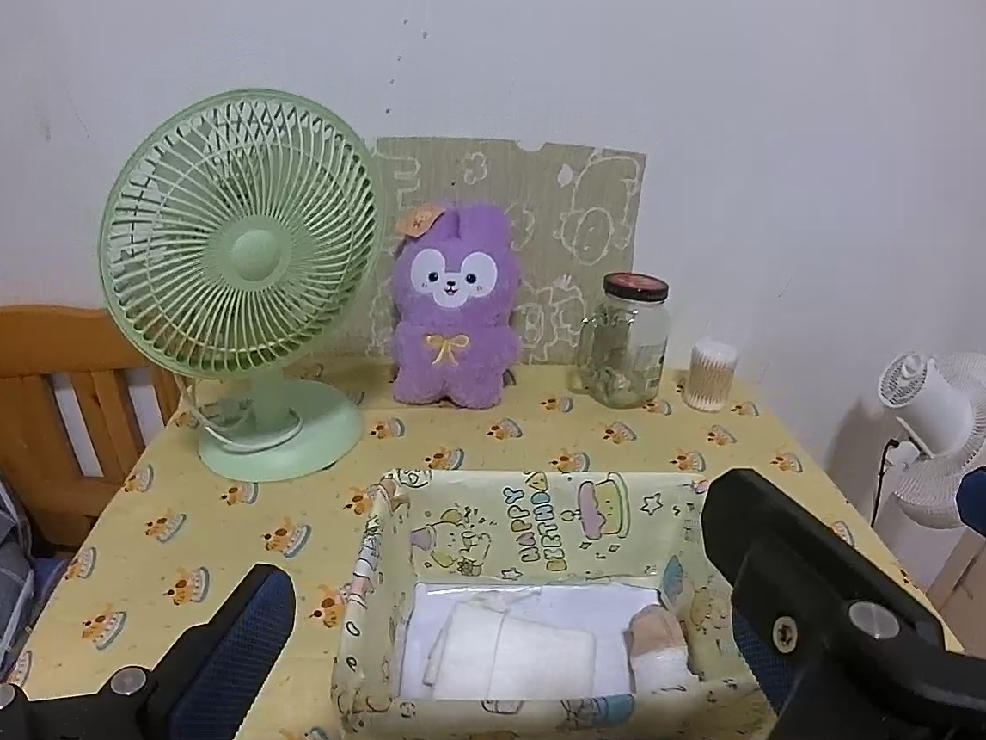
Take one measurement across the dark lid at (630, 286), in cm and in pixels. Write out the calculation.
Actual size ≈ 7.0 cm
Opposite edges: (602, 283), (668, 291)
Size in the image = √((668 - 602)² + (291 - 283)²) = 66 px
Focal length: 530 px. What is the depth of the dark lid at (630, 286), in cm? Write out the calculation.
Distance = focal length × actual size / size in the image = 530 × 7.0 / 66 = 56.2 cm
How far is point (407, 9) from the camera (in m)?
0.446
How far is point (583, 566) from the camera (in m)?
0.328
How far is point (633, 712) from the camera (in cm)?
17.5
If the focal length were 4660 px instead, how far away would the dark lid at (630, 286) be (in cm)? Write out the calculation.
Distance = focal length × actual size / size in the image = 4660 × 7.0 / 66 = 494.2 cm
